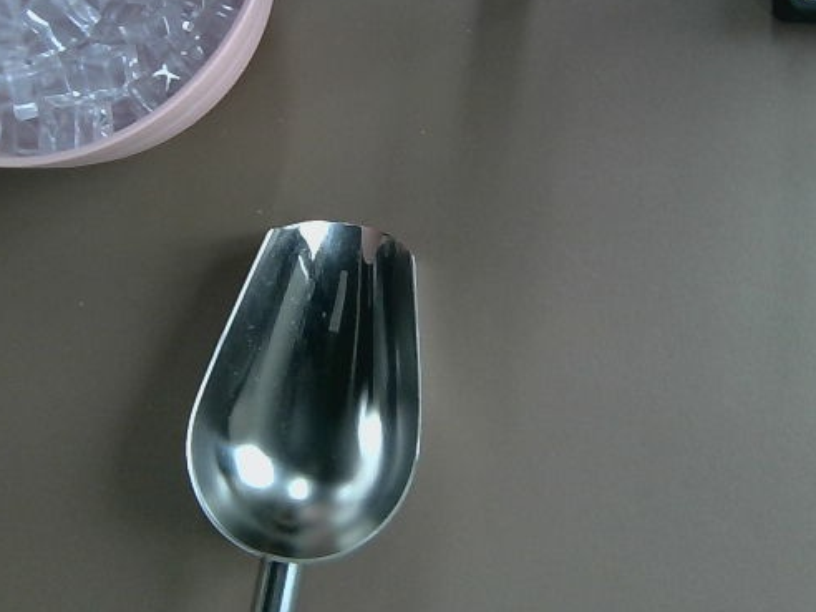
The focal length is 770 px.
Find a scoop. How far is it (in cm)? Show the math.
Position in the image: (309, 400)
Endpoints: (303, 223), (303, 563)
Size in the image = 563 - 223 = 340 px
Real size ≈ 14.3 cm
Distance = focal length × real size / size in the image = 770 × 14.3 / 340 = 32.4 cm
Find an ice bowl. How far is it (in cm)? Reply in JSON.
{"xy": [67, 133], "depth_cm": 32.3}
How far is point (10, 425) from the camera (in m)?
0.370
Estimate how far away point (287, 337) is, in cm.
34.0
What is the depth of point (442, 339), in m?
0.356
